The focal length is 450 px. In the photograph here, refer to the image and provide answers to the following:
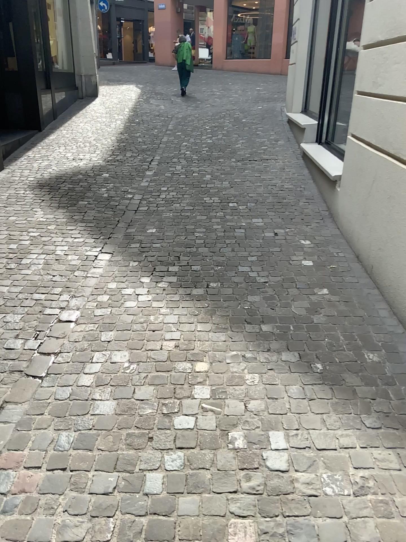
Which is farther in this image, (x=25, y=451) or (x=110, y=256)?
(x=110, y=256)

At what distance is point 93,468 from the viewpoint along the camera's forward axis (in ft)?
6.00

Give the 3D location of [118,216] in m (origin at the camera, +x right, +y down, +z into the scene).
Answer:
(-0.89, -0.52, 4.76)

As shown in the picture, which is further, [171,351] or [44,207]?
[44,207]

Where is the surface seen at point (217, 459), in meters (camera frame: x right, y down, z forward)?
(0.06, 0.81, 1.87)

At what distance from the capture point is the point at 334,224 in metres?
4.47

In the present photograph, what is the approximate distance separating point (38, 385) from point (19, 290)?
1143 mm

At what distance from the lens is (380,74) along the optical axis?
10.8ft

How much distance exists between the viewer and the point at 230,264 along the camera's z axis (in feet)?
12.1

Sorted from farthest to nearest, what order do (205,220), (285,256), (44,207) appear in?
1. (44,207)
2. (205,220)
3. (285,256)

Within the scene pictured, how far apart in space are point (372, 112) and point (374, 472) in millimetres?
2651

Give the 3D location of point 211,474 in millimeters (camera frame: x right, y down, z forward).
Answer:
(37, 836, 1799)

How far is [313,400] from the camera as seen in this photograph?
86.5 inches

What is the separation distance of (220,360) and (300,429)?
635 millimetres

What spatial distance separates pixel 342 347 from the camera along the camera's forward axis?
2.61 m

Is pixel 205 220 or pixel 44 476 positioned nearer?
pixel 44 476

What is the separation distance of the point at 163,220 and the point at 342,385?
2.82 meters

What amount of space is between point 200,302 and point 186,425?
1.17 m

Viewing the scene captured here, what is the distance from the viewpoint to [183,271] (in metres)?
3.59

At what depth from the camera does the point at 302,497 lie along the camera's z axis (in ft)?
5.56

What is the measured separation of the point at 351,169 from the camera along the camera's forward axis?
12.9ft

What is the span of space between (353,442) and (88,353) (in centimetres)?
146

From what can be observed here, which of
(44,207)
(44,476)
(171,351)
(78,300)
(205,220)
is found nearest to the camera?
(44,476)
